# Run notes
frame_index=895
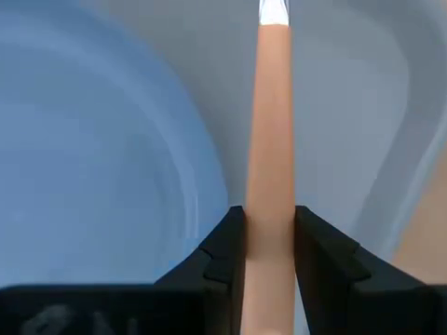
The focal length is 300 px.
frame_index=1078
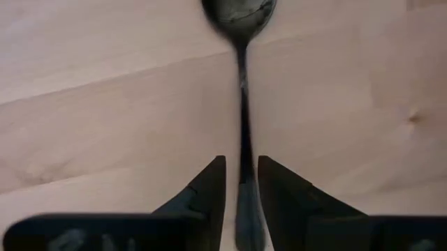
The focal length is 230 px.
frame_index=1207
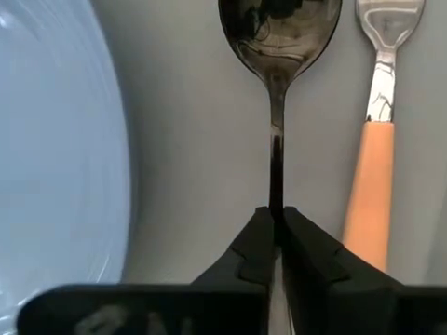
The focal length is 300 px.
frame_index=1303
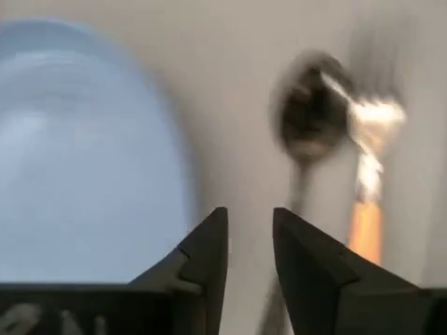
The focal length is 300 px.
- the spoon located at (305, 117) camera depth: 16.0 centimeters
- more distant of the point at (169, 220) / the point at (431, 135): the point at (169, 220)
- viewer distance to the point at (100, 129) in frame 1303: 19.8 centimeters
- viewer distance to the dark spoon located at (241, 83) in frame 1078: 13.4 centimeters
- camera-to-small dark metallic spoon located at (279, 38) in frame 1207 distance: 9.7 centimeters
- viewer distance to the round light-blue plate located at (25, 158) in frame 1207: 14.8 centimeters
